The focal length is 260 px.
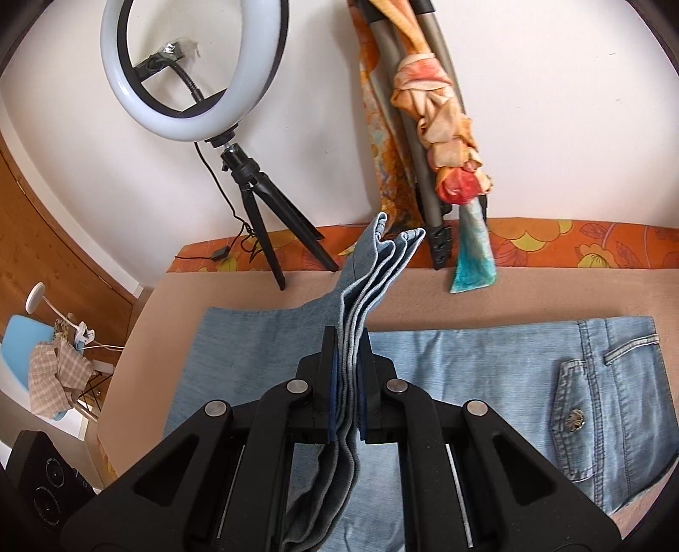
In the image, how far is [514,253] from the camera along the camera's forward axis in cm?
27.4

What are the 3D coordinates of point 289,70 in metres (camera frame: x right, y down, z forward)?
(-0.058, -0.223, 0.230)

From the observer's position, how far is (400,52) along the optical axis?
12.9cm

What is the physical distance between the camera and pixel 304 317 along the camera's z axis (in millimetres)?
262

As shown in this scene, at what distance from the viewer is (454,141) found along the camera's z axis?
0.528 ft

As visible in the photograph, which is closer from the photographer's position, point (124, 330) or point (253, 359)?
point (253, 359)

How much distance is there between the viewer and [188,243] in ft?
2.108

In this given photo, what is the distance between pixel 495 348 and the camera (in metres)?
0.206

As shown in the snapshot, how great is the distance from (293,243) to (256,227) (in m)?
0.137

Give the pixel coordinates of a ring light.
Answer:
(191, 68)

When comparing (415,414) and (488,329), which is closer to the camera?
(415,414)

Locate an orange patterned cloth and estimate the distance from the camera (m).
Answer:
[441, 140], 0.161 m

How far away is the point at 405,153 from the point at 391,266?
170mm

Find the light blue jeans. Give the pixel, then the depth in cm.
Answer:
(488, 374), 19.6 cm

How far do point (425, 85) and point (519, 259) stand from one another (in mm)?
236

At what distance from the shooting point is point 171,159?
0.381m

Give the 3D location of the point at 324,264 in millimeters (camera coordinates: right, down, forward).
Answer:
(-23, -5, 360)

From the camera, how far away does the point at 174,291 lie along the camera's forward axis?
1.723 ft

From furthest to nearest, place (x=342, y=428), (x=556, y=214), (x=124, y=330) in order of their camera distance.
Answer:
1. (x=124, y=330)
2. (x=556, y=214)
3. (x=342, y=428)

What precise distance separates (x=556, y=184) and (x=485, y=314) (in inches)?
7.75
